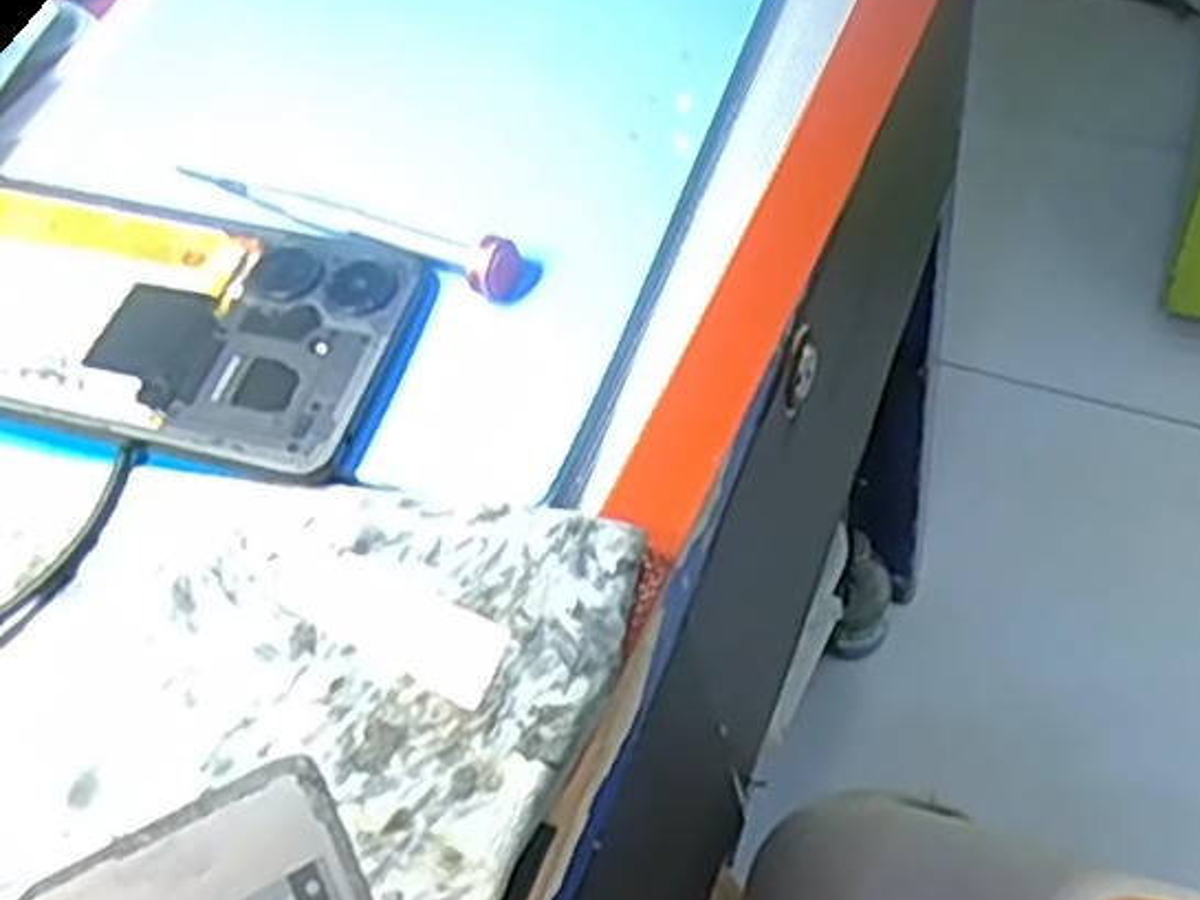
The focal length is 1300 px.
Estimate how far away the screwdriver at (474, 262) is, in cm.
37.9
